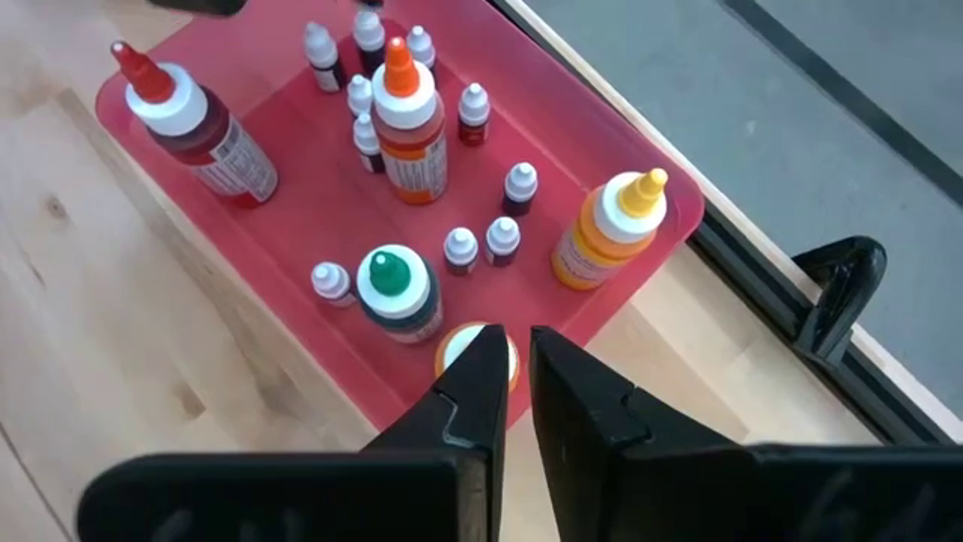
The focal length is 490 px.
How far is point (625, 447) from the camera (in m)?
0.06
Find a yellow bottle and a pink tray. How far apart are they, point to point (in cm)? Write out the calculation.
Yellow bottle: at (610, 234), depth ≈ 20.7 cm
Pink tray: at (336, 213), depth ≈ 29.6 cm
Offset in the image plane ≈ 14.3 cm
Depth offset = 29.6 - 20.7 = 8.9 cm
Distance = √(offset in the image plane² + depth offset²) = √(14.3² + 8.9²) = 16.8 cm
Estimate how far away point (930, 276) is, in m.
1.23
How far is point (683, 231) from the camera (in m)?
0.23
